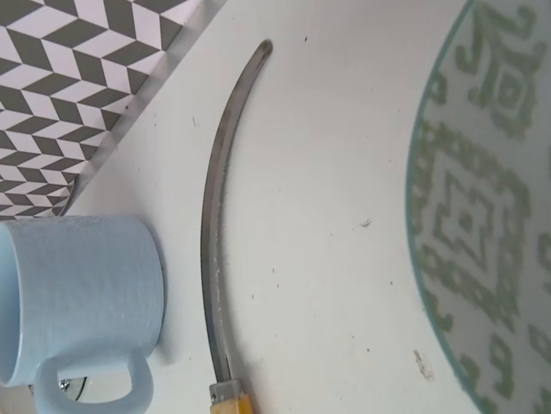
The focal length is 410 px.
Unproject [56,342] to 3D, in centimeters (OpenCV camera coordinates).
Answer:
(-11.7, 6.7, 20.0)

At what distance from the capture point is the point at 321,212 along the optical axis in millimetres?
174

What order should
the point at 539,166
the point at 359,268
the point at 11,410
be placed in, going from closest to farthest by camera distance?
the point at 539,166
the point at 359,268
the point at 11,410

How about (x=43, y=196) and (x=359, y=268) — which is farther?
(x=43, y=196)

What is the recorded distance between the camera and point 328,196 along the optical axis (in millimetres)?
172

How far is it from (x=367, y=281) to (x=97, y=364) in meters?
0.160

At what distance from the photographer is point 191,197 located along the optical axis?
234 mm

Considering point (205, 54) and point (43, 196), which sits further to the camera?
point (43, 196)

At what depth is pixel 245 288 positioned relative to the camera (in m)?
0.202

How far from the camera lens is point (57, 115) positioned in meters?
0.283

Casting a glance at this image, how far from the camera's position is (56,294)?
0.201 m

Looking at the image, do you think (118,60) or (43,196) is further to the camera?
(43,196)

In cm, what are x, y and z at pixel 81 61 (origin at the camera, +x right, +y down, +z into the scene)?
(-12.6, -8.8, 24.9)

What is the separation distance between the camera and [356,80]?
0.164 m

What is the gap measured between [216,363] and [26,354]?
0.099 m

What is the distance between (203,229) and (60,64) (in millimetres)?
144

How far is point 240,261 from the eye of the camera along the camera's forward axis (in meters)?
0.204

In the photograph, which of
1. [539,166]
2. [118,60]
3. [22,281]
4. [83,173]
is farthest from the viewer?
[83,173]

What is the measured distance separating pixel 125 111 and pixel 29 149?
0.294 feet

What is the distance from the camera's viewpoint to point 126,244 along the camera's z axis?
0.241 metres

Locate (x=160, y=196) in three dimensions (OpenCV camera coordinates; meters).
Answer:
(-0.074, -0.006, 0.254)

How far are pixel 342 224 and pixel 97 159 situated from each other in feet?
0.760

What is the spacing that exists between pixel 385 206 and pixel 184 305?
134mm
